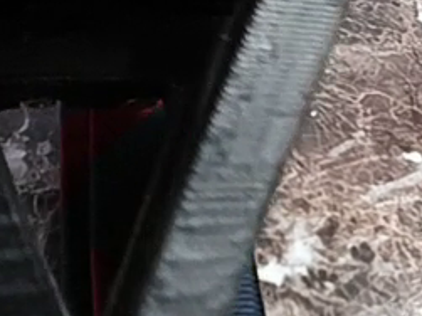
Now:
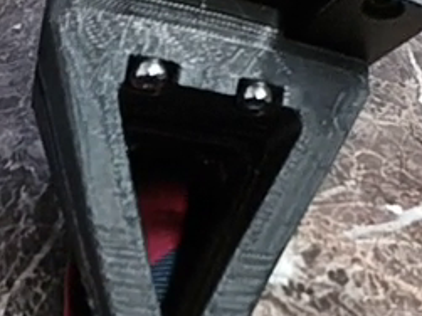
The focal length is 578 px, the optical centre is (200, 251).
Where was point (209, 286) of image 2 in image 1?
moved
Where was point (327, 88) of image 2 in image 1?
moved
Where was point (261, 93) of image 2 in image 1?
moved
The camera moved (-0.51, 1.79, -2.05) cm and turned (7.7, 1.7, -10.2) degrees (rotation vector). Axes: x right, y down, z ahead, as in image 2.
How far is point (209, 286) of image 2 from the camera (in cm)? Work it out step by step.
Same point in image 1: it moved, so can't triangulate
Depth ≈ 11.0 cm
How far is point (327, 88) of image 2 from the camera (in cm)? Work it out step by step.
Same point in image 1: it moved, so can't triangulate
Depth ≈ 11.0 cm
